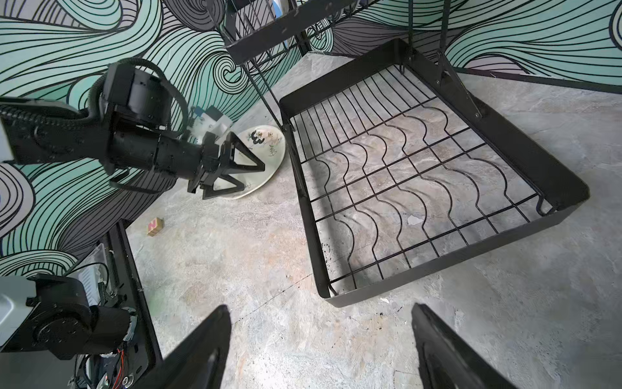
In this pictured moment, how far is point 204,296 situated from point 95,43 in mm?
518

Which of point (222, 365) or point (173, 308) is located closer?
point (222, 365)

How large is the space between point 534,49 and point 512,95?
0.087 m

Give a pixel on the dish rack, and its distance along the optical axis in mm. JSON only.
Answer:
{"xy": [504, 141], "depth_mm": 275}

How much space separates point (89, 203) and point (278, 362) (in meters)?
0.594

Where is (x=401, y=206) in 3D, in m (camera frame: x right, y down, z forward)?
(0.119, 0.020, 0.318)

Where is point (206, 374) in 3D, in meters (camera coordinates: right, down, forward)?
(-0.037, 0.056, 0.072)

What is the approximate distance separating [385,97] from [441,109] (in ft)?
0.359

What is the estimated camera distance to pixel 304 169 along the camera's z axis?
44.0 cm

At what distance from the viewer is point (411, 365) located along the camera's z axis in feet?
0.781

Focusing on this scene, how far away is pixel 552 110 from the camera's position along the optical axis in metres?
0.329

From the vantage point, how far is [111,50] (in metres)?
0.457

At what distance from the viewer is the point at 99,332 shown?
331 mm

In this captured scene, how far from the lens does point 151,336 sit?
1.195 ft

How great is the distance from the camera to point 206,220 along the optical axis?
46.7 cm

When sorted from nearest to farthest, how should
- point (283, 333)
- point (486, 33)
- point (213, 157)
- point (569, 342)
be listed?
point (569, 342), point (283, 333), point (213, 157), point (486, 33)

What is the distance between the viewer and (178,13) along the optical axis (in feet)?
1.650
